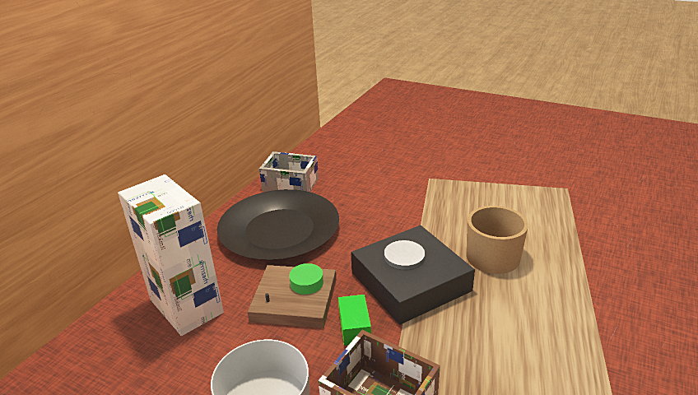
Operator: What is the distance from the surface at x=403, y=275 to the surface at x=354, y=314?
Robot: 3.0 in.
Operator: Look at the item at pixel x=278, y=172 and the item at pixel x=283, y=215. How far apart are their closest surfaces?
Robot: 0.3 in.
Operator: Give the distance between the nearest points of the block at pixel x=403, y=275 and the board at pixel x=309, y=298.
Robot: 0.9 in.
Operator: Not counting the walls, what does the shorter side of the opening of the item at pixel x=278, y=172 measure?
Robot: 1.8 in.
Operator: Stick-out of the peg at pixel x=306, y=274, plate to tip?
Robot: 0.5 in.
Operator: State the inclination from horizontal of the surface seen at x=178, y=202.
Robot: 0 deg.
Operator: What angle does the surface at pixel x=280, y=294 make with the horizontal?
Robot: 0 deg.
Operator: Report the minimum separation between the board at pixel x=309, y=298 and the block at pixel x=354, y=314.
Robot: 0.5 in.
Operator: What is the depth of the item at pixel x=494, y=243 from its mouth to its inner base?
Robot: 1.8 in.
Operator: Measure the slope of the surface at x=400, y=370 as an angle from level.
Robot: 90 deg.
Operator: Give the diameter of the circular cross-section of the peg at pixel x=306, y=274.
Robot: 1.5 in.
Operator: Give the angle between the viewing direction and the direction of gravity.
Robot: 58 deg.
